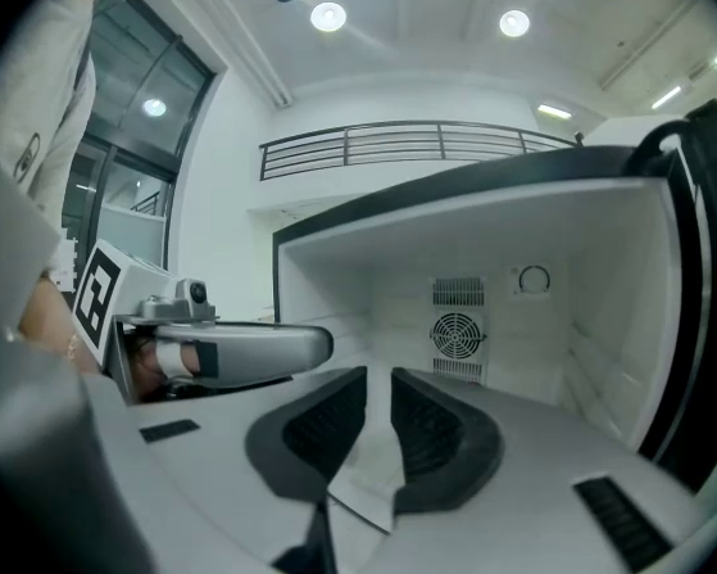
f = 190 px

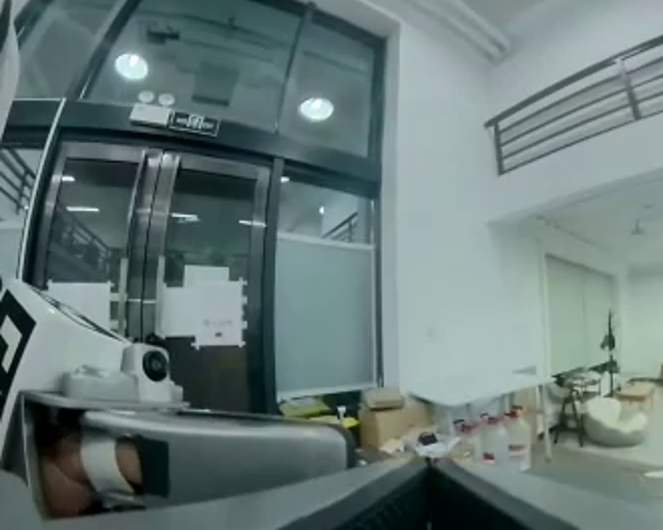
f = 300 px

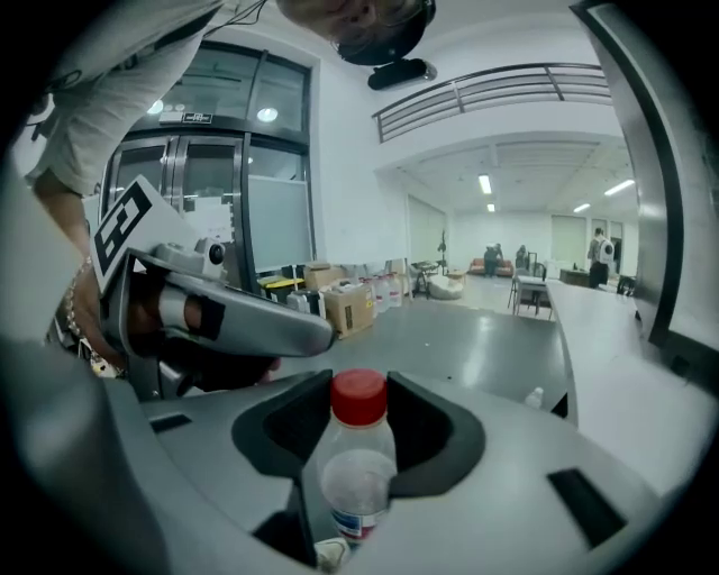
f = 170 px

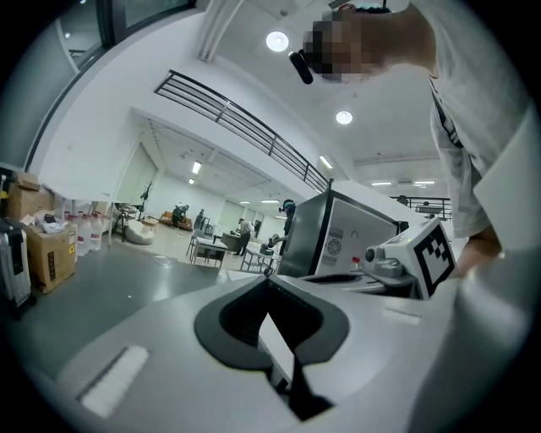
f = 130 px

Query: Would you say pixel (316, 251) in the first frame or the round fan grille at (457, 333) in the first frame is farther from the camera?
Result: The round fan grille at (457, 333) in the first frame
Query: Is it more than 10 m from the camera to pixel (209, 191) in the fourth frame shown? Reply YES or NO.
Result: NO
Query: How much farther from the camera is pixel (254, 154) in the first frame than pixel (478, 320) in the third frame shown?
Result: 0.94 m
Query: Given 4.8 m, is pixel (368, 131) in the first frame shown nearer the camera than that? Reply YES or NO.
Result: YES
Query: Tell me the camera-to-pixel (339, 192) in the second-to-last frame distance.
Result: 2.31 m
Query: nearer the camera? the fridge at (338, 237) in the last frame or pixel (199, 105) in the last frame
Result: The fridge at (338, 237) in the last frame
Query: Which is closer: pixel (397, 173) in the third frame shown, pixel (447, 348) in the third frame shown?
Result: Pixel (447, 348) in the third frame shown
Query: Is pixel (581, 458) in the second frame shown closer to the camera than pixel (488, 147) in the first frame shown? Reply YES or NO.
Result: YES
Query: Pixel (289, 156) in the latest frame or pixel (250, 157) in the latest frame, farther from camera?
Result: Pixel (289, 156) in the latest frame
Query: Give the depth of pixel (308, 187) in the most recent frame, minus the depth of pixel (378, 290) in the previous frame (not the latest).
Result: 1.68 m
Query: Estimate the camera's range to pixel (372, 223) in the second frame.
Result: 2.80 m
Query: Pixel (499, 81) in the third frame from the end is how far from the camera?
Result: 3.21 m
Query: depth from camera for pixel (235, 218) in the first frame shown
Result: 2.64 m
